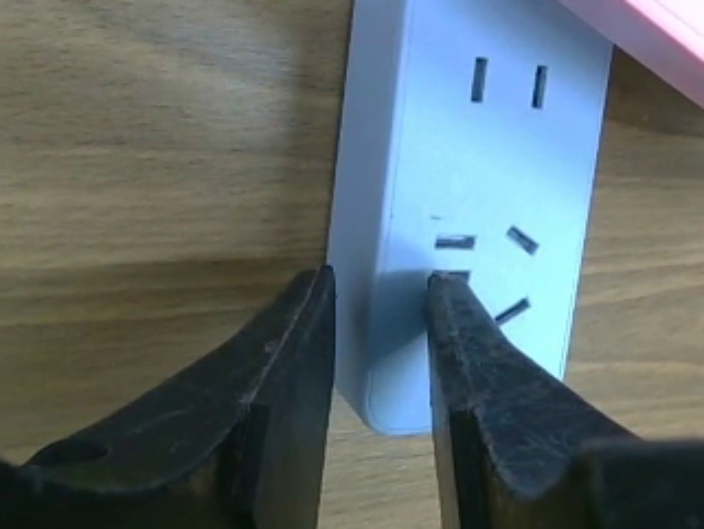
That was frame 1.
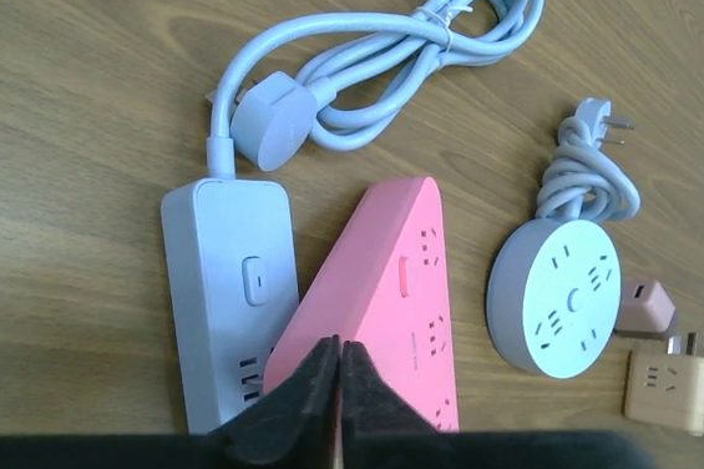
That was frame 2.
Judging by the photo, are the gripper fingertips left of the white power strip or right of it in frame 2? right
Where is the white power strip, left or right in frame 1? right
